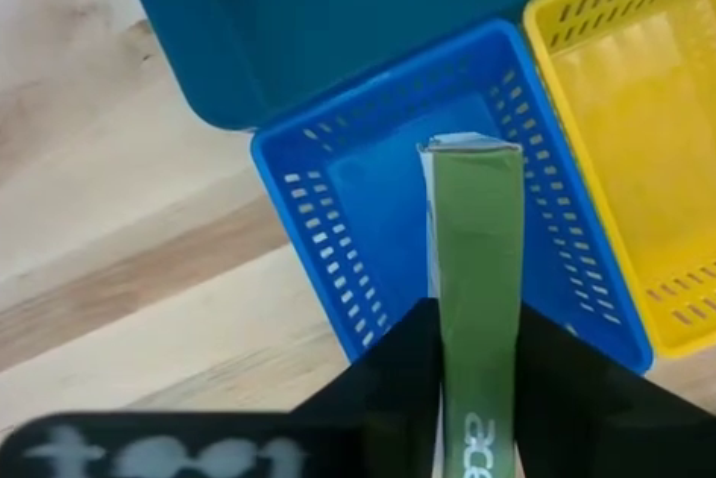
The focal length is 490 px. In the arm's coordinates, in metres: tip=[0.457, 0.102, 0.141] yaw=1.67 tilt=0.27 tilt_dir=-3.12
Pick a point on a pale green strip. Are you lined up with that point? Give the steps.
Pale green strip: pixel (475, 284)
Going straight down, the gripper lands at: (475, 321)
Offset right in the picture ~ -0.003 m
Offset up in the picture ~ 0.012 m
Picture right, in the arm's axes = (cos(yaw), sin(yaw)) = (cos(1.67), sin(1.67)) = (-0.099, 0.995)
Picture up, in the arm's axes = (-sin(yaw), cos(yaw)) = (-0.995, -0.099)
Move = offset right * picture right + offset up * picture up = -0.003 * (-0.099, 0.995) + 0.012 * (-0.995, -0.099) = (-0.012, -0.004) m
Target = tip + move = (0.457, 0.102) + (-0.012, -0.004) = (0.445, 0.098) m
Distance to move = sqrt((-0.012)**2 + (-0.004)**2) = 0.013 m
Lined up (within 0.02 m)? 0.013 < 0.02, so yes
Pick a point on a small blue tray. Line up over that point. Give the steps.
Small blue tray: pixel (339, 184)
Going straight down, the gripper lands at: (475, 321)
Offset right in the picture ~ -0.054 m
Offset up in the picture ~ 0.035 m
Picture right, in the arm's axes = (cos(yaw), sin(yaw)) = (cos(1.67), sin(1.67)) = (-0.099, 0.995)
Picture up, in the arm's axes = (-sin(yaw), cos(yaw)) = (-0.995, -0.099)
Move = offset right * picture right + offset up * picture up = -0.054 * (-0.099, 0.995) + 0.035 * (-0.995, -0.099) = (-0.029, -0.057) m
Target = tip + move = (0.457, 0.102) + (-0.029, -0.057) = (0.428, 0.045) m
Distance to move = sqrt((-0.029)**2 + (-0.057)**2) = 0.064 m
Lined up before moving (within 0.02 m)? 0.064 >= 0.02, so no
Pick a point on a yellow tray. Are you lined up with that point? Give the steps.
Yellow tray: pixel (686, 125)
Going straight down, the gripper lands at: (475, 321)
Offset right in the picture ~ 0.120 m
Offset up in the picture ~ 0.063 m
Picture right, in the arm's axes = (cos(yaw), sin(yaw)) = (cos(1.67), sin(1.67)) = (-0.099, 0.995)
Picture up, in the arm's axes = (-sin(yaw), cos(yaw)) = (-0.995, -0.099)
Move = offset right * picture right + offset up * picture up = 0.120 * (-0.099, 0.995) + 0.063 * (-0.995, -0.099) = (-0.075, 0.113) m
Target = tip + move = (0.457, 0.102) + (-0.075, 0.113) = (0.382, 0.215) m
Distance to move = sqrt((-0.075)**2 + 0.113**2) = 0.136 m
Lined up (within 0.02 m)? 0.136 >= 0.02, so no
